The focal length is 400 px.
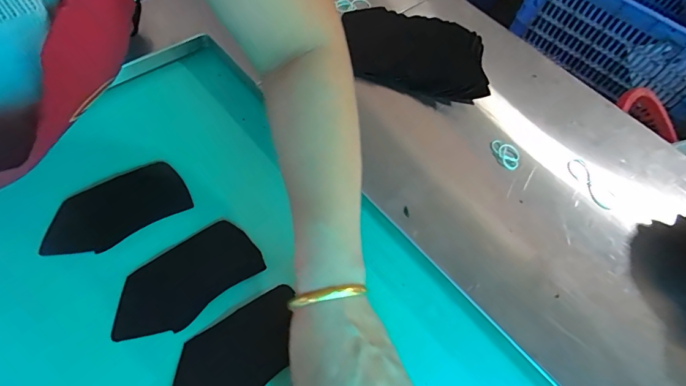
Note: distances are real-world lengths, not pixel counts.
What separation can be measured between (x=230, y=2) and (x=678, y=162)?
0.54 meters

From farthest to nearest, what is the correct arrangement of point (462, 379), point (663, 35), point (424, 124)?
1. point (663, 35)
2. point (424, 124)
3. point (462, 379)

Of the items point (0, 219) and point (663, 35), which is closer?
point (0, 219)

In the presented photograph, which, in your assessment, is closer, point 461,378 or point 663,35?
point 461,378

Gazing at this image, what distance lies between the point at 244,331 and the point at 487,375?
21.9 cm

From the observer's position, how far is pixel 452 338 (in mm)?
371

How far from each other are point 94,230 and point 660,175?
2.014ft

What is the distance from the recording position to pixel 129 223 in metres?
0.39

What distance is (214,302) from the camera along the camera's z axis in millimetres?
363

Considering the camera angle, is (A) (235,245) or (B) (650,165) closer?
(A) (235,245)

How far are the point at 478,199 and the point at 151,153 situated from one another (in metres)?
0.35

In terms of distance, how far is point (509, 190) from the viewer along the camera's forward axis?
43.1 centimetres

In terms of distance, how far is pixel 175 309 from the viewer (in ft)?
1.17

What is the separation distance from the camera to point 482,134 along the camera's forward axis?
0.47 m

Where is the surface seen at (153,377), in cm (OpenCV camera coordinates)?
(-15.3, 14.9, 32.7)

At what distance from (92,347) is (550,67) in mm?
592

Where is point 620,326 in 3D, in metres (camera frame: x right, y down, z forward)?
(0.255, 0.123, 0.370)

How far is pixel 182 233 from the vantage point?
39.2 centimetres

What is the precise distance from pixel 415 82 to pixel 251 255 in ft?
0.91

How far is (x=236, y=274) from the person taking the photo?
378 mm

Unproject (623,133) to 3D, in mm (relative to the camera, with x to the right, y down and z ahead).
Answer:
(350, -74, 503)

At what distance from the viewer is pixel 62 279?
35.1 centimetres

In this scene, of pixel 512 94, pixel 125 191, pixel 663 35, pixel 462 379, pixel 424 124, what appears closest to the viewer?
pixel 462 379
